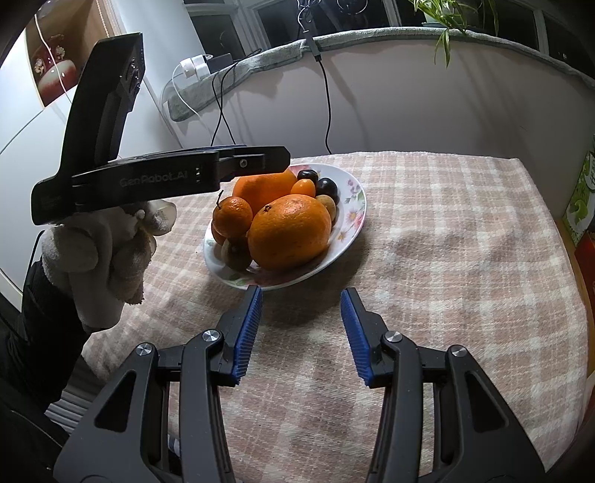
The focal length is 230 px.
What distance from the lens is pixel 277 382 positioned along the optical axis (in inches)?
5.79

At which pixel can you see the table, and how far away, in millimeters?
(465, 260), 165 millimeters

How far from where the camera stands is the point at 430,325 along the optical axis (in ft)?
0.460

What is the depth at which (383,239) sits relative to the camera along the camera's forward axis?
0.658 feet

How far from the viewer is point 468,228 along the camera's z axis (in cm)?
18.5

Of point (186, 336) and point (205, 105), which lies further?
point (205, 105)

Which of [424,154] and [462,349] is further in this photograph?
[424,154]

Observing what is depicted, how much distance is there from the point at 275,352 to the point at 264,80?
1.624 feet

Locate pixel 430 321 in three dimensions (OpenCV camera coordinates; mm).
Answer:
(99, 65, 142)

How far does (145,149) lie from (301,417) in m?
0.684

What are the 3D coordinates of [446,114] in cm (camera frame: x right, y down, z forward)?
(29.4, -24.2, 34.2)

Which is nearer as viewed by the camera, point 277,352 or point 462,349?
point 462,349

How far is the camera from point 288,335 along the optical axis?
172 millimetres

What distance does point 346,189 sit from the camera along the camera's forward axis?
0.781ft

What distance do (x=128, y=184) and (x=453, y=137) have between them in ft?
1.740

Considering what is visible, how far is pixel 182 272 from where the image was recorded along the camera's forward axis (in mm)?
267

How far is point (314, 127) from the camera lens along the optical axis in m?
0.472

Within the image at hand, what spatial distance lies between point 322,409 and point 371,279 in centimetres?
11.0

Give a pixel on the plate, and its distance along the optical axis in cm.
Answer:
[350, 223], 20.4 cm
